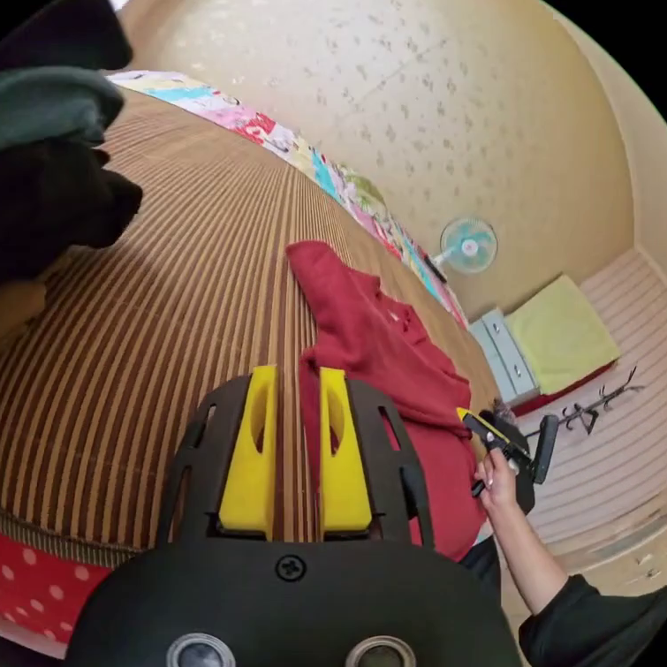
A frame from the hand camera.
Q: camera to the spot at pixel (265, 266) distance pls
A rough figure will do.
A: 0.33 m.
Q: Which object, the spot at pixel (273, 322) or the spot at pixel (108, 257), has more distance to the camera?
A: The spot at pixel (273, 322).
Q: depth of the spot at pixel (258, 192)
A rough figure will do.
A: 0.47 m.
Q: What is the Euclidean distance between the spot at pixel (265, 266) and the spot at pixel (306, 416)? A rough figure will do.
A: 0.21 m.
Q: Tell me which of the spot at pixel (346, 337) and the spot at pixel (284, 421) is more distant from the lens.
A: The spot at pixel (346, 337).
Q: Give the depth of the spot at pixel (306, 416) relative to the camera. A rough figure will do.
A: 0.23 m.
